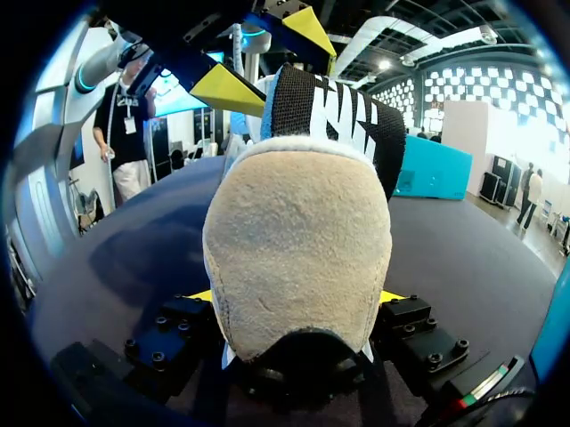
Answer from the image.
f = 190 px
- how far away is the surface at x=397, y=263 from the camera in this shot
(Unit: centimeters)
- 18.2 cm
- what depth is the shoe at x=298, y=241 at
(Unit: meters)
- 0.053 m
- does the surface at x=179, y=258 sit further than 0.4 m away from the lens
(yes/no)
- no
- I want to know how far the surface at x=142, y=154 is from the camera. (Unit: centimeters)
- 106.3 cm
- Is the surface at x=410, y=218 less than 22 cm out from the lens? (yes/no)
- no
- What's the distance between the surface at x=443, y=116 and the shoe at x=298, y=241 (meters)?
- 6.983 m
